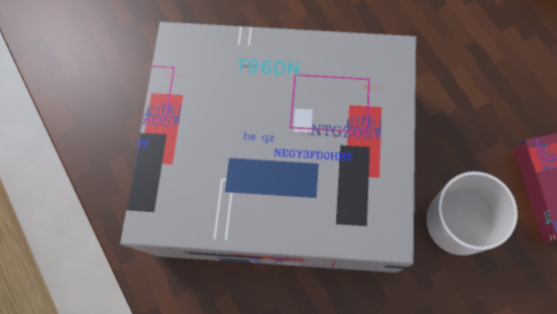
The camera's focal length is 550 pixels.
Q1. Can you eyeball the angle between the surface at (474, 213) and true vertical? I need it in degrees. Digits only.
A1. 90

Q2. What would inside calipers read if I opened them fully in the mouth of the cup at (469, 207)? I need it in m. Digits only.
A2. 0.05

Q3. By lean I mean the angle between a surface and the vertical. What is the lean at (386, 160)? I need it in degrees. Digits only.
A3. 90

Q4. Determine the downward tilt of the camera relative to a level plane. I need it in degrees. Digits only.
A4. 74

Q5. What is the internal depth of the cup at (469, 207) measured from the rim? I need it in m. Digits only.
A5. 0.05

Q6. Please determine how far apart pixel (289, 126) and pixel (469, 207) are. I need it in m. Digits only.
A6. 0.17

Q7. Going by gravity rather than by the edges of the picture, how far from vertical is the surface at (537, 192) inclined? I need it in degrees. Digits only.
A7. 1

